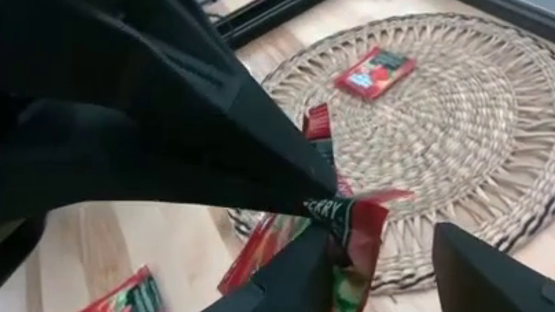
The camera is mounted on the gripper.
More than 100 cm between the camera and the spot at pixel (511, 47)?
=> nope
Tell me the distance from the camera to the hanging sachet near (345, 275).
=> I'd say 9.4 cm.
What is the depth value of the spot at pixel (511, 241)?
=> About 31.1 cm from the camera.
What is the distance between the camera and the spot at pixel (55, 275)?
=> I'd estimate 46.0 cm.
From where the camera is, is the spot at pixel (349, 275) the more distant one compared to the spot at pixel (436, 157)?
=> nope
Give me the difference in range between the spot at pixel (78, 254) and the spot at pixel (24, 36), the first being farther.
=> 37.7 cm behind.
